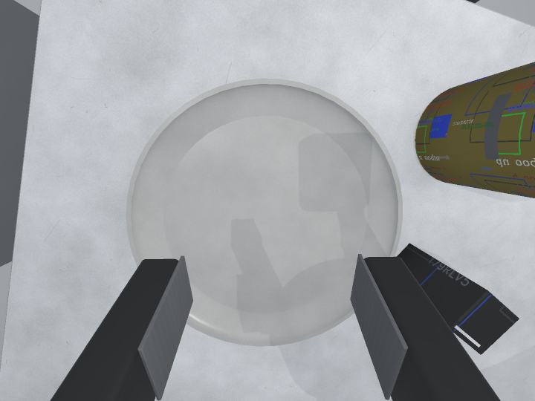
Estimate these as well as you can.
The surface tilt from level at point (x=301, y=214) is 0°.
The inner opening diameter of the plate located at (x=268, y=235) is 7.0 in.
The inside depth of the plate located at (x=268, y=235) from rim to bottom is 0.4 in.
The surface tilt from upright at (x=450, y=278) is 0°.
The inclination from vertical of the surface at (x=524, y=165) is 0°.
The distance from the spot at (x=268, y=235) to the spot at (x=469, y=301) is 4.7 in.
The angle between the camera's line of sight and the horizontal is 78°.
